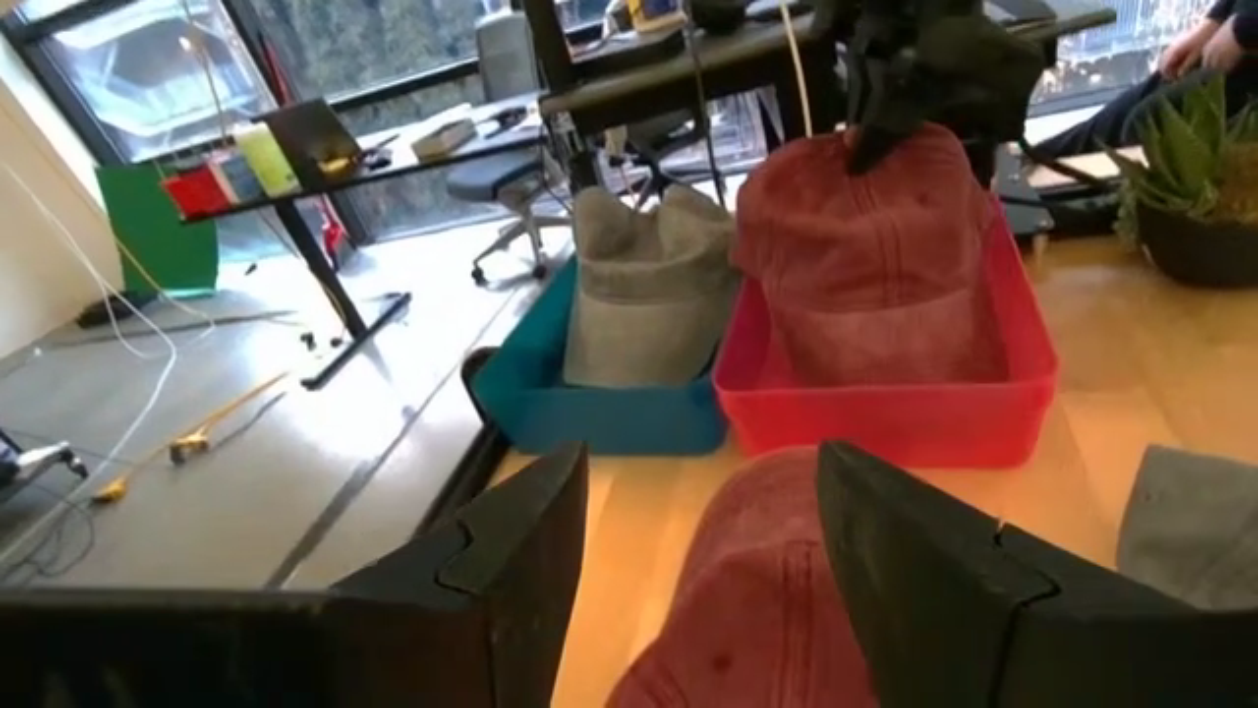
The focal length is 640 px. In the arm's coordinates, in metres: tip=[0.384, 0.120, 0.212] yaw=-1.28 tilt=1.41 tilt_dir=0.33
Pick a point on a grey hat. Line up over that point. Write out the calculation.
Grey hat: at (657, 278)
Where the gripper would land: below the picture
Gap right in the picture: about -0.025 m
Gap up in the picture: about 0.397 m
Picture right, in the arm's axes = (cos(yaw), sin(yaw)) = (cos(-1.28), sin(-1.28)) = (0.287, -0.958)
Picture up, in the arm's axes = (-sin(yaw), cos(yaw)) = (0.958, 0.287)
Move = gap right * picture right + gap up * picture up = -0.025 * (0.287, -0.958) + 0.397 * (0.958, 0.287) = (0.373, 0.138) m
Target = tip + move = (0.384, 0.120) + (0.373, 0.138) = (0.757, 0.258) m
Length of the move = sqrt(0.373^2 + 0.138^2) = 0.398 m
Lined up already (within 0.02 m)? 0.398 >= 0.02, so no
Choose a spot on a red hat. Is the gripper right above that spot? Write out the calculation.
Red hat: at (753, 649)
Where the gripper would land: below the picture
Gap right in the picture: about -0.004 m
Gap up in the picture: about 0.096 m
Picture right, in the arm's axes = (cos(yaw), sin(yaw)) = (cos(-1.28), sin(-1.28)) = (0.287, -0.958)
Picture up, in the arm's axes = (-sin(yaw), cos(yaw)) = (0.958, 0.287)
Move = gap right * picture right + gap up * picture up = -0.004 * (0.287, -0.958) + 0.096 * (0.958, 0.287) = (0.091, 0.031) m
Target = tip + move = (0.384, 0.120) + (0.091, 0.031) = (0.475, 0.151) m
Length of the move = sqrt(0.091^2 + 0.031^2) = 0.096 m
Lined up (within 0.02 m)? 0.096 >= 0.02, so no
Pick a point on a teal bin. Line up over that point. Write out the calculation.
Teal bin: at (631, 421)
Where the gripper would land: below the picture
Gap right in the picture: about -0.058 m
Gap up in the picture: about 0.273 m
Picture right, in the arm's axes = (cos(yaw), sin(yaw)) = (cos(-1.28), sin(-1.28)) = (0.287, -0.958)
Picture up, in the arm's axes = (-sin(yaw), cos(yaw)) = (0.958, 0.287)
Move = gap right * picture right + gap up * picture up = -0.058 * (0.287, -0.958) + 0.273 * (0.958, 0.287) = (0.245, 0.134) m
Target = tip + move = (0.384, 0.120) + (0.245, 0.134) = (0.629, 0.254) m
Length of the move = sqrt(0.245^2 + 0.134^2) = 0.279 m
Lined up already (within 0.02 m)? 0.279 >= 0.02, so no
